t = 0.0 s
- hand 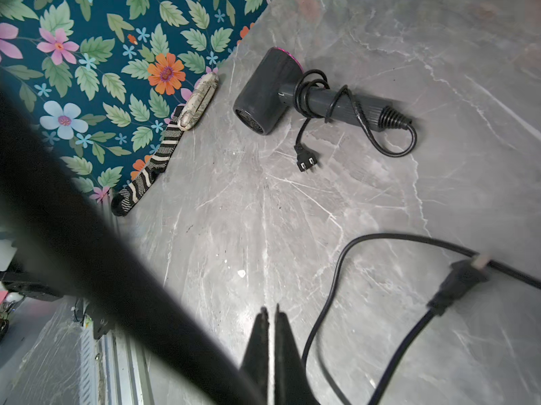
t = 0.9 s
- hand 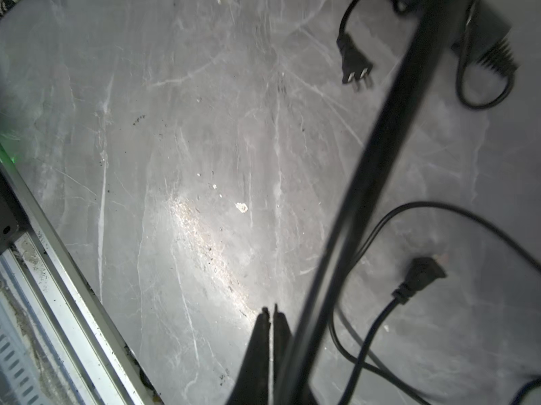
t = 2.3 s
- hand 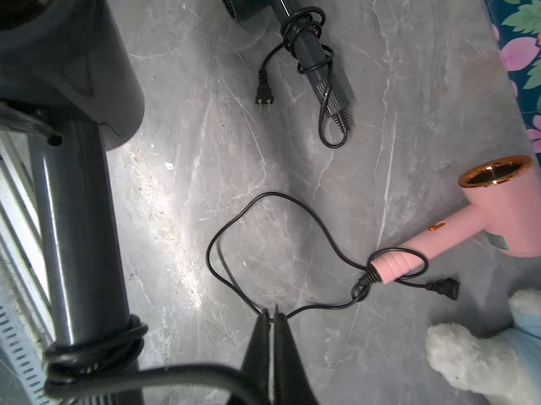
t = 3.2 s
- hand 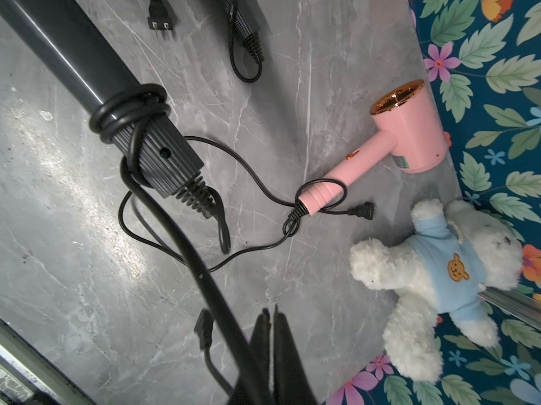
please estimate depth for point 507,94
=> 31.4 centimeters
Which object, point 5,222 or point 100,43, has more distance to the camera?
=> point 5,222
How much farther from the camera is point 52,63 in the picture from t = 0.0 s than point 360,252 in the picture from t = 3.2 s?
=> 13.5 centimeters
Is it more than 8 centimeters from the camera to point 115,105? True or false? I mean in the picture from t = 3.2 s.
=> true
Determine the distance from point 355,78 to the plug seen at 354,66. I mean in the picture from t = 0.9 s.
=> 1.2 centimeters
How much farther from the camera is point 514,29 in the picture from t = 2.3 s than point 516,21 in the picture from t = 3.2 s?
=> 4.2 centimeters
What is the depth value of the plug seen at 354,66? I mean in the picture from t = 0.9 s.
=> 21.3 centimeters
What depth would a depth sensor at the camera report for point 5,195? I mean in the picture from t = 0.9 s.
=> 26.3 centimeters
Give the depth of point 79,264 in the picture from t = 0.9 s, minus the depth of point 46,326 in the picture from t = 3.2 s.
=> -4.0 centimeters
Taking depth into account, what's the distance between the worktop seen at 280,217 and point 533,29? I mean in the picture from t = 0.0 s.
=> 33.5 centimeters
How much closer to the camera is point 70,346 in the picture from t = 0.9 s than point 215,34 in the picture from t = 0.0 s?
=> 37.0 centimeters
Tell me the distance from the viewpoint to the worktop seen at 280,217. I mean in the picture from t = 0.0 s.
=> 31.5 centimeters
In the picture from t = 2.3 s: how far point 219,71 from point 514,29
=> 41.1 centimeters
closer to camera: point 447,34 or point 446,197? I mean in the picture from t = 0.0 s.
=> point 446,197
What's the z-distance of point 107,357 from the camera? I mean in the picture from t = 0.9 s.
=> 25.4 centimeters
